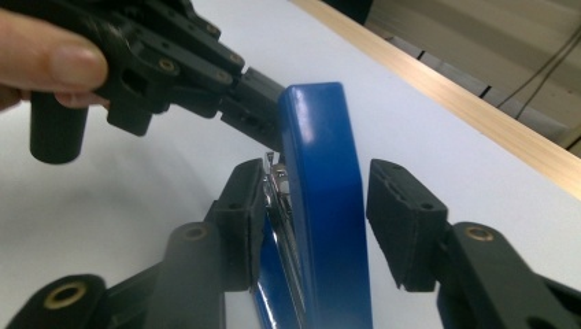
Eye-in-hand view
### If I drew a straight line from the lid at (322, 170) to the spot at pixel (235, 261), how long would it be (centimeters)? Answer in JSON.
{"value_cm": 4.3}

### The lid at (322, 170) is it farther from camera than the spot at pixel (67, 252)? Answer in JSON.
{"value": false}

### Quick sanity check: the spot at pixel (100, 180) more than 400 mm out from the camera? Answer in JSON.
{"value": false}

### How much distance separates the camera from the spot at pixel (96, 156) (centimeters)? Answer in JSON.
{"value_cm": 21.1}

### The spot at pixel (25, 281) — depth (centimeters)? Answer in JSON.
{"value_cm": 15.1}

